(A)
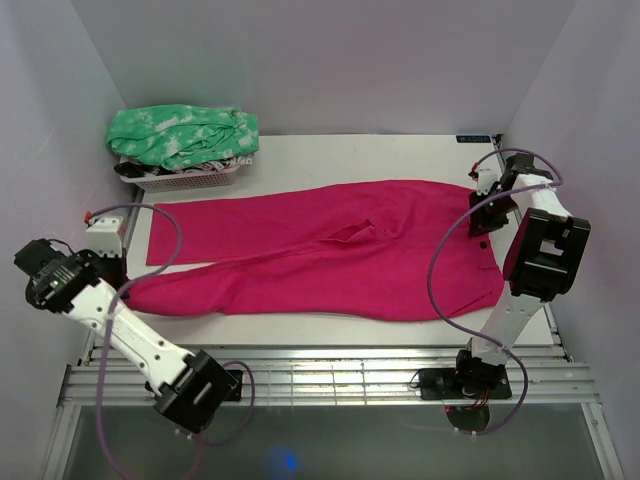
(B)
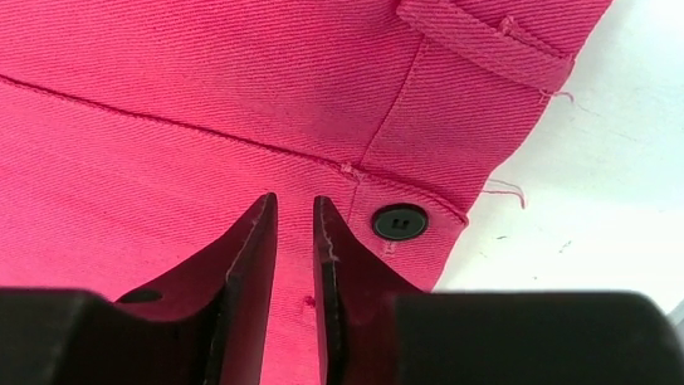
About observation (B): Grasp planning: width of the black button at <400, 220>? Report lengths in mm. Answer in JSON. {"answer_mm": 21}
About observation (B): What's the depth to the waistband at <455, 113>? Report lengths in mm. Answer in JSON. {"answer_mm": 157}
